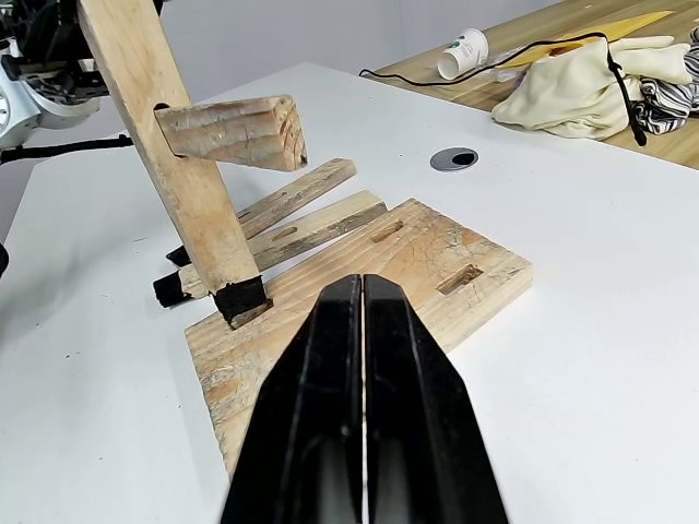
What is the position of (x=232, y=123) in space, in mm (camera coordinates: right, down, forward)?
(-61, -76, 166)

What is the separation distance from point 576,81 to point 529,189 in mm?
140

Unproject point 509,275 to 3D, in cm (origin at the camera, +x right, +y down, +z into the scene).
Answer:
(11.6, 0.0, 25.0)

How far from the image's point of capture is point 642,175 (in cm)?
33.8

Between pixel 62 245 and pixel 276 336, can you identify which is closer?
pixel 276 336

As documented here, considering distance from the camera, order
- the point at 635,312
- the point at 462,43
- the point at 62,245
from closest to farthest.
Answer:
the point at 635,312 < the point at 62,245 < the point at 462,43

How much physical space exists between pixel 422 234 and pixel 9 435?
37.9 centimetres

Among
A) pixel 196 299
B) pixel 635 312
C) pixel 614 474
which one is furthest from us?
pixel 196 299

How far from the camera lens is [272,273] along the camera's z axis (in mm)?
338

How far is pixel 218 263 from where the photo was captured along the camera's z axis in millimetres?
248

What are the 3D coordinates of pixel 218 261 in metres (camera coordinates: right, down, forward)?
(-0.101, -0.010, 0.247)

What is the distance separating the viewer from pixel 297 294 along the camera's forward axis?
27.9 cm

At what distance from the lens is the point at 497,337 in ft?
0.79

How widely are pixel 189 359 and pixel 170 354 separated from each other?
0.070 feet

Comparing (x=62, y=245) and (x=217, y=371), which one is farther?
(x=62, y=245)

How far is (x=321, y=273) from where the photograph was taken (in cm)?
29.0

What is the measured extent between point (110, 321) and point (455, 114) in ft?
1.77

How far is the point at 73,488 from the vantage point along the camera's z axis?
0.728 ft

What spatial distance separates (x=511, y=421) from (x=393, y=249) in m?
0.16

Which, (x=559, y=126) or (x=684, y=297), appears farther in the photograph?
(x=559, y=126)

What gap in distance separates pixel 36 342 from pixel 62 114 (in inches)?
8.93

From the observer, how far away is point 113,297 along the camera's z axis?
0.36m

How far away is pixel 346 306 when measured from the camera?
0.246 ft
